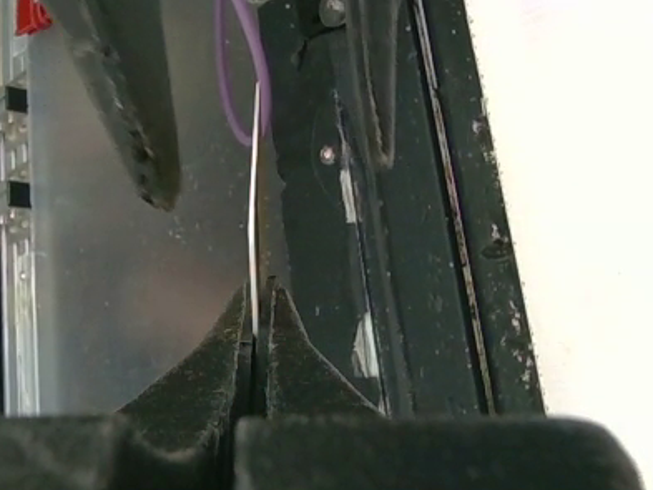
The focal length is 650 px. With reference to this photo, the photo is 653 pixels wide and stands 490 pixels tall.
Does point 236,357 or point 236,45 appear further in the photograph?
point 236,45

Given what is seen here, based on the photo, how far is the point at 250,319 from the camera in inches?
4.68

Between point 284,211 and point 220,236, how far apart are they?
2.80 inches

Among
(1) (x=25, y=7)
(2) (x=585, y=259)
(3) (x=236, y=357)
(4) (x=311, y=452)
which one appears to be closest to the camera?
(4) (x=311, y=452)

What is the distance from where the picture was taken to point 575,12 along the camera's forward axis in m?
0.34

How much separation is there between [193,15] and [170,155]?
0.46 m

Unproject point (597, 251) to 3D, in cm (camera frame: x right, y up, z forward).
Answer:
(13.1, -0.3, 32.5)

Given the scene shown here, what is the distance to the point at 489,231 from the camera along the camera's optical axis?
0.36 metres

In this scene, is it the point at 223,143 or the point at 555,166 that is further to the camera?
the point at 223,143

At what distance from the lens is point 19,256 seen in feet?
2.37

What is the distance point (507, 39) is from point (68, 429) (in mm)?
366

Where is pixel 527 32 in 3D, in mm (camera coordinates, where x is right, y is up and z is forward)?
(108, 115, 351)

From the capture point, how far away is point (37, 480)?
3.2 cm

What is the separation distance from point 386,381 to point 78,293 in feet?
1.23

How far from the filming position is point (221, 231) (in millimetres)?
503

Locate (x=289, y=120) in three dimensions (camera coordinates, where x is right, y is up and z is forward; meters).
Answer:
(-0.026, 0.089, 0.461)

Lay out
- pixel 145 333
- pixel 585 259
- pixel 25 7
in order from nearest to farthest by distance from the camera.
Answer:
pixel 585 259, pixel 145 333, pixel 25 7

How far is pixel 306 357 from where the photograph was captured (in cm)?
10.0

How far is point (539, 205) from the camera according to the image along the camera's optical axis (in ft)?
1.13

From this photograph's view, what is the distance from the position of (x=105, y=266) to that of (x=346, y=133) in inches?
12.01

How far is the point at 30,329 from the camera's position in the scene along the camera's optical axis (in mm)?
705

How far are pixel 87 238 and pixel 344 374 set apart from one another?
0.34m

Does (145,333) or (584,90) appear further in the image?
(145,333)
